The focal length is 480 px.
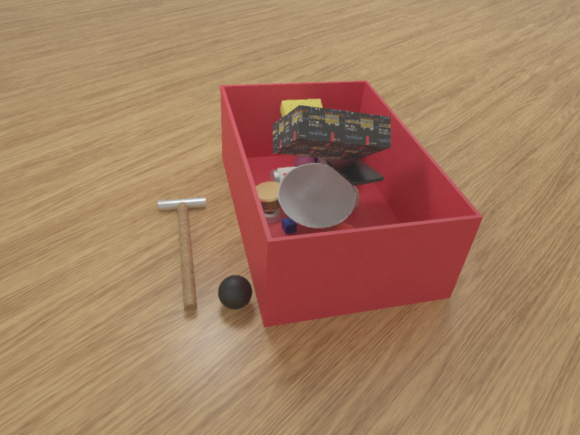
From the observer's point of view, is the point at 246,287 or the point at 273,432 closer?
the point at 273,432

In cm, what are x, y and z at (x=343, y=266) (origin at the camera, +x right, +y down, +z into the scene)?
(9.6, 8.9, 86.7)

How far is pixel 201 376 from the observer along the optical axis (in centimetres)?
83.4

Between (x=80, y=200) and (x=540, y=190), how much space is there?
1.230 m

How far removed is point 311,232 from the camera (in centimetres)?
114.2

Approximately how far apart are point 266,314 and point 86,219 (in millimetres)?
517

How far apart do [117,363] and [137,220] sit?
390mm

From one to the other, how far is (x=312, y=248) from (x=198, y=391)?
30.5cm

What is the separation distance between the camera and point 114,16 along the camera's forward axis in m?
2.237

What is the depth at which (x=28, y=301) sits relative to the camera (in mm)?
937

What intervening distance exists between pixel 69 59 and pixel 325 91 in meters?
1.093

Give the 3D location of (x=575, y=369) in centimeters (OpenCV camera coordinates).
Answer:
(53.5, 28.4, 89.1)

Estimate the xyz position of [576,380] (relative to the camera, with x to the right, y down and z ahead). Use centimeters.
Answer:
(52.6, 29.8, 87.3)

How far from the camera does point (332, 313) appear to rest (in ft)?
3.102

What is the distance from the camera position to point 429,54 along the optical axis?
2.142 metres

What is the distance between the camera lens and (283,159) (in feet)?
4.543

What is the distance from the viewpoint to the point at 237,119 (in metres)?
1.293

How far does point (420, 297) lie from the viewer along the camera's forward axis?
3.229 ft

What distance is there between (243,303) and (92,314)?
285mm
